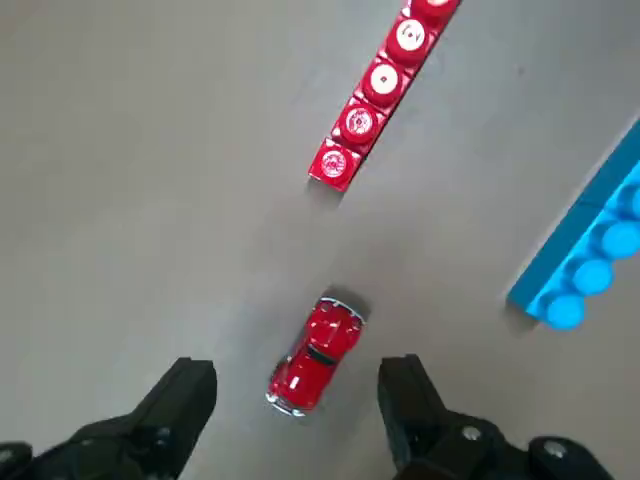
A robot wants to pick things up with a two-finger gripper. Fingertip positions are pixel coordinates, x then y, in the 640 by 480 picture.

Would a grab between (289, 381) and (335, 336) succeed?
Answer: No

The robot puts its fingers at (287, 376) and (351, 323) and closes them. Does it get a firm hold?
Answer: No

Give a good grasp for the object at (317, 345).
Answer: [[282, 341], [341, 376]]

